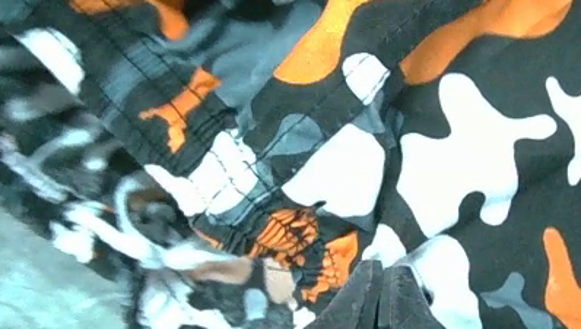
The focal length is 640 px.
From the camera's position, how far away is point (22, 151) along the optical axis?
0.206 metres

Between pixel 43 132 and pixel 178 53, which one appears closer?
pixel 178 53

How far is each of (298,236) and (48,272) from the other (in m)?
0.111

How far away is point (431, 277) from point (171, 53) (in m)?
0.094

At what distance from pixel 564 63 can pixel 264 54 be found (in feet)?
0.262

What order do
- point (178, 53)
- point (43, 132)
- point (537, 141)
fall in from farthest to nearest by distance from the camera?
point (43, 132) > point (178, 53) > point (537, 141)

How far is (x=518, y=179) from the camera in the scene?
0.535 ft

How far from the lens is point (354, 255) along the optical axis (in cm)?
17.4

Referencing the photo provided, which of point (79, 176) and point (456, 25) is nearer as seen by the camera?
point (456, 25)

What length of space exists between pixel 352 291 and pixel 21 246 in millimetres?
162

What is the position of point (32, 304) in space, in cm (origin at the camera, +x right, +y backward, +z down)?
(-8.8, -23.9, 5.0)

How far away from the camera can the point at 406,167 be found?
0.172 meters

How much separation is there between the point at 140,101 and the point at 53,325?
0.102 metres

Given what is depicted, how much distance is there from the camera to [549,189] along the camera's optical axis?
0.528ft

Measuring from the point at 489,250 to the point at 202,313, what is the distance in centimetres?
9.2

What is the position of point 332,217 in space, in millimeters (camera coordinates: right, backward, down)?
(12, -170, 14)

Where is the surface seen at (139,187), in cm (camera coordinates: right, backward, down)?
(-4.3, -19.6, 0.7)

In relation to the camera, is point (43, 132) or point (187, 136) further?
point (43, 132)

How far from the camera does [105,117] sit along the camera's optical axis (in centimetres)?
18.1

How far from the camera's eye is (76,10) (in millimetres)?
186

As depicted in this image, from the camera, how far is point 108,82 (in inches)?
7.17

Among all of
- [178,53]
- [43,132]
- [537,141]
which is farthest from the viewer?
[43,132]

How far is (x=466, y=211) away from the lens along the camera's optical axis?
0.168 meters
